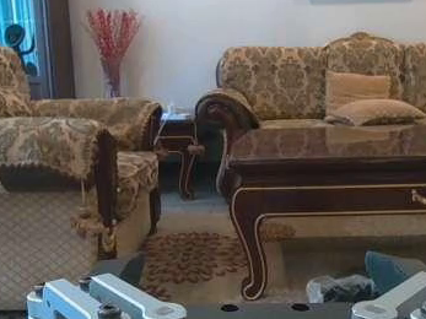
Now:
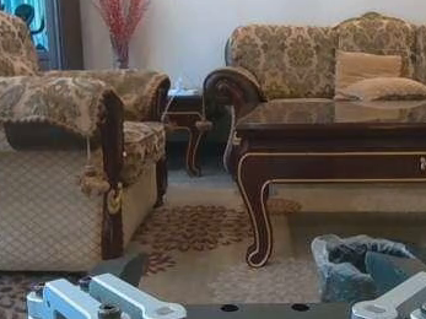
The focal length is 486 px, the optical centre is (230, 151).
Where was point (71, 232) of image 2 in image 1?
[66, 271]
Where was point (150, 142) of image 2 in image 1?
[143, 175]
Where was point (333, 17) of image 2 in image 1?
[322, 38]
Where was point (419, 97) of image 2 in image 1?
[409, 119]
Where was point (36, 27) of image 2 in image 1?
[26, 47]
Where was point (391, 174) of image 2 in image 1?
[383, 207]
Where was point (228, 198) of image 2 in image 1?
[222, 223]
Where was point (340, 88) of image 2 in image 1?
[331, 110]
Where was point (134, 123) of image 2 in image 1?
[127, 154]
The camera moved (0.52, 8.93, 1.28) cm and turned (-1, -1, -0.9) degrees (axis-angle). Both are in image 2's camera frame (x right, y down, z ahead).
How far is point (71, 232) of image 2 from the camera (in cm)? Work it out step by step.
Same point in image 1: (66, 271)
Lens distortion: small
Corrected for the turn = (66, 271) rotated by (1, 1, 0.9) degrees = (74, 259)
Shift in y = 259 - 232 = 27 px
Pixels from centre = 259 - 151 = 108 px
Depth = (focal length × move down - pixels from centre × move ahead) / shift = (486 × 8.93 - 108 × 1.28) / 27 = (4339.98 - 138.24) / 27 = 4201.74 / 27 = 155.6 cm
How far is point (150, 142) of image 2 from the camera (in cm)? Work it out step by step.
Same point in image 1: (143, 175)
Lens distortion: small
Corrected for the turn = (143, 175) rotated by (1, 1, 0.9) degrees = (151, 165)
Shift in y = 165 - 142 = 23 px
Pixels from centre = 165 - 151 = 14 px
Depth = (focal length × move down - pixels from centre × move ahead) / shift = (486 × 8.93 - 14 × 1.28) / 23 = (4339.98 - 17.92) / 23 = 4322.06 / 23 = 187.9 cm
